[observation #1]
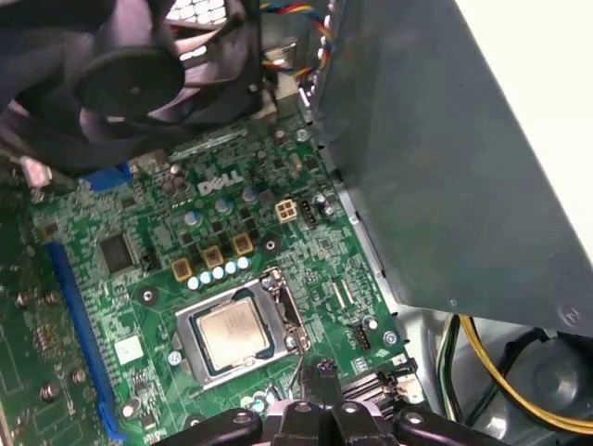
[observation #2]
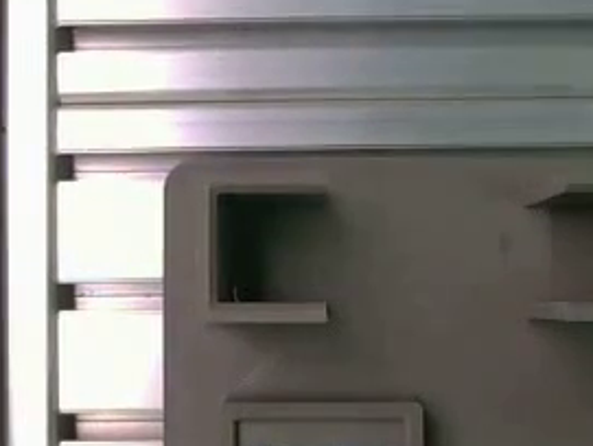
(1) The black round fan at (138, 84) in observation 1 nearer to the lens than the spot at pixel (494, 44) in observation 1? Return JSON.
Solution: {"result": false}
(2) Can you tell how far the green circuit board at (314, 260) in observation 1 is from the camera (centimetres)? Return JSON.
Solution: {"result_cm": 21.8}
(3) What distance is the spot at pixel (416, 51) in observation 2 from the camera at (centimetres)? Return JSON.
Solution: {"result_cm": 27.1}
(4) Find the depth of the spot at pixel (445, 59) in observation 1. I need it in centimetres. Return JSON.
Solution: {"result_cm": 9.9}
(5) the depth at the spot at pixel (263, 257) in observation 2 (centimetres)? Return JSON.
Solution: {"result_cm": 25.9}
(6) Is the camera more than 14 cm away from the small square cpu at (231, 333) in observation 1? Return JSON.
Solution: {"result": true}
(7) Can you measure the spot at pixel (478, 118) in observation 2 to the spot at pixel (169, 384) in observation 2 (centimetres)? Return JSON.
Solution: {"result_cm": 12.4}
